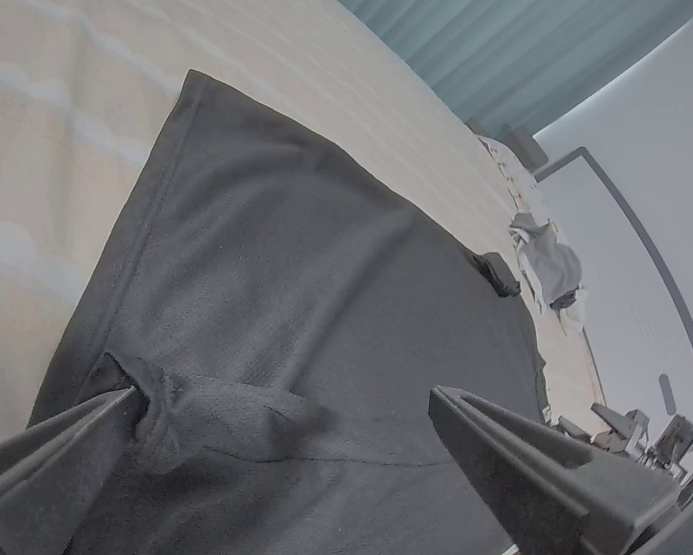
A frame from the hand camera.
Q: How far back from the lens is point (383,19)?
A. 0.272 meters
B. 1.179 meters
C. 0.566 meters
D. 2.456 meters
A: B. 1.179 meters
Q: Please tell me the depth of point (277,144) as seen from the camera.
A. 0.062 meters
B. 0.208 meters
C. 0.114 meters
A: B. 0.208 meters
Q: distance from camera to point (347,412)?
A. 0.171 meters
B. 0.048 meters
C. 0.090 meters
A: A. 0.171 meters
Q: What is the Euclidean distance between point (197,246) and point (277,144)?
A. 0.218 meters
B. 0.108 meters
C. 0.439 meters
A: B. 0.108 meters
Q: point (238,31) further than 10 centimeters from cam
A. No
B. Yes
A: B. Yes
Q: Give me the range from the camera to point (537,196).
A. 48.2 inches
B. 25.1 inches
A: A. 48.2 inches
